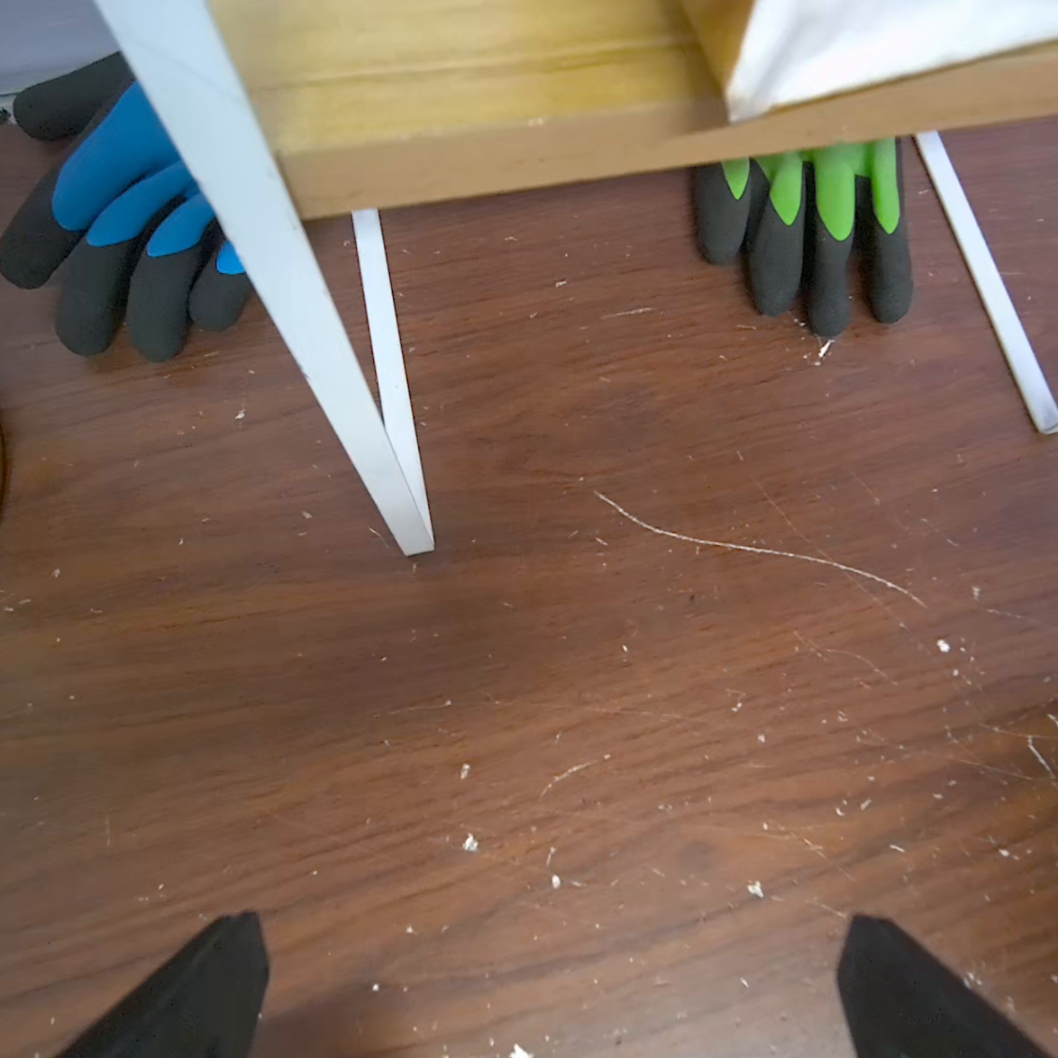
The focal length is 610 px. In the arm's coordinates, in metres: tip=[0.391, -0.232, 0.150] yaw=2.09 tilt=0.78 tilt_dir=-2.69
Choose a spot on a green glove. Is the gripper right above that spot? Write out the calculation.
Green glove: pixel (806, 233)
Where the gripper would land: (515, 852)
Offset right in the image ~ 0.129 m
Offset up in the image ~ 0.243 m
Image right, in the arm's axes = (cos(yaw), sin(yaw)) = (cos(2.09), sin(2.09)) = (-0.496, 0.868)
Image up, in the arm's axes = (-sin(yaw), cos(yaw)) = (-0.868, -0.496)
Move = offset right * image right + offset up * image up = 0.129 * (-0.496, 0.868) + 0.243 * (-0.868, -0.496) = (-0.275, -0.009) m
New position = tip + move = (0.391, -0.232) + (-0.275, -0.009) = (0.116, -0.241) m
Length of the move = sqrt((-0.275)**2 + (-0.009)**2) = 0.275 m
Lined up (within 0.02 m)? 0.275 >= 0.02, so no
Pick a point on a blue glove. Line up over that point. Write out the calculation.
Blue glove: pixel (122, 216)
Where the gripper would land: (515, 852)
Offset right in the image ~ -0.163 m
Offset up in the image ~ 0.229 m
Image right, in the arm's axes = (cos(yaw), sin(yaw)) = (cos(2.09), sin(2.09)) = (-0.496, 0.868)
Image up, in the arm's axes = (-sin(yaw), cos(yaw)) = (-0.868, -0.496)
Move = offset right * image right + offset up * image up = -0.163 * (-0.496, 0.868) + 0.229 * (-0.868, -0.496) = (-0.118, -0.255) m
New position = tip + move = (0.391, -0.232) + (-0.118, -0.255) = (0.273, -0.487) m
Length of the move = sqrt((-0.118)**2 + (-0.255)**2) = 0.281 m
Lined up to begin with (within 0.02 m)? 0.281 >= 0.02, so no
